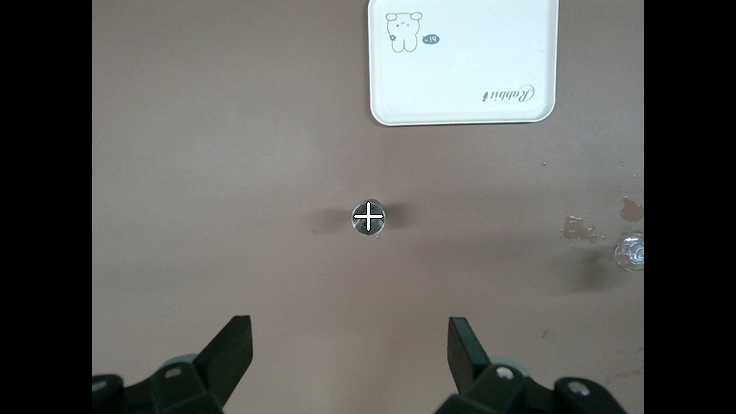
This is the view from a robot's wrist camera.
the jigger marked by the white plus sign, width 5.7 centimetres
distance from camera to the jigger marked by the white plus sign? 55.6 centimetres
